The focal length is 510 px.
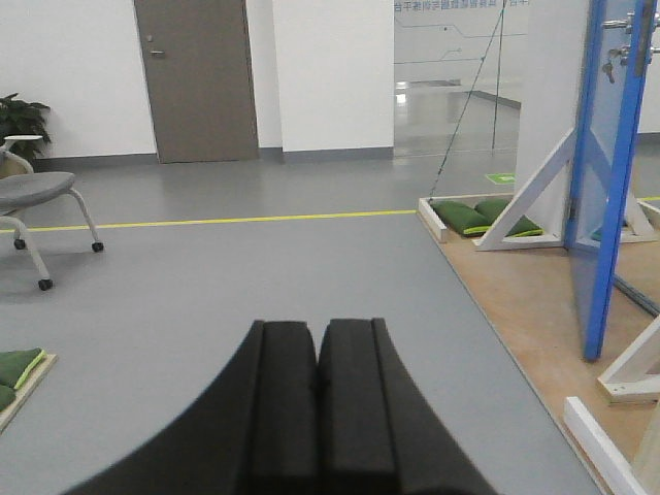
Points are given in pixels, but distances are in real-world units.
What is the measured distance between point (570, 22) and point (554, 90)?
30.6 cm

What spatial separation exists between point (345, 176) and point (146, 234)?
1.62m

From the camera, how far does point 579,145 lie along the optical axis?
88.60 inches

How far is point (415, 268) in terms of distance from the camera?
2332 mm

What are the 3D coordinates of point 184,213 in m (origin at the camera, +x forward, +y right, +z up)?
(3.257, -0.841, 0.067)

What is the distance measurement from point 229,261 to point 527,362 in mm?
1439

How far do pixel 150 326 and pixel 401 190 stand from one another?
208.4cm

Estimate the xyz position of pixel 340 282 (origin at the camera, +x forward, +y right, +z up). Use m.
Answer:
(2.243, 0.109, -0.254)

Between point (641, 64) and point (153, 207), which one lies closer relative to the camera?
point (641, 64)

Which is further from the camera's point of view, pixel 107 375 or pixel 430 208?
pixel 430 208

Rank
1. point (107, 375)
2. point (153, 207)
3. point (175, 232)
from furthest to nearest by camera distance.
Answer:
point (153, 207) → point (175, 232) → point (107, 375)

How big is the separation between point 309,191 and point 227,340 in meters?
1.90

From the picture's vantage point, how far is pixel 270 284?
225.6cm

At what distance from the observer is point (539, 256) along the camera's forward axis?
2346mm

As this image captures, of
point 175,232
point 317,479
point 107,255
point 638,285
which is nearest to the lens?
point 317,479

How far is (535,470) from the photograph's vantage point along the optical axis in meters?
1.23

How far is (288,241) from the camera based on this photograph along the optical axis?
2718 millimetres

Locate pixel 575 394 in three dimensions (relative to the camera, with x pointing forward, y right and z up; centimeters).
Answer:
(146.0, 73.9, -48.4)

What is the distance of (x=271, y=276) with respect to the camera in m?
2.32

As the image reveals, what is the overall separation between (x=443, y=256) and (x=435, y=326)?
2.078 ft

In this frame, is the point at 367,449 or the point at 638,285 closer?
the point at 367,449

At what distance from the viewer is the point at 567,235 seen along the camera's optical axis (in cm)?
239.7

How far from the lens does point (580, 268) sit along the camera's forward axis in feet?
6.33
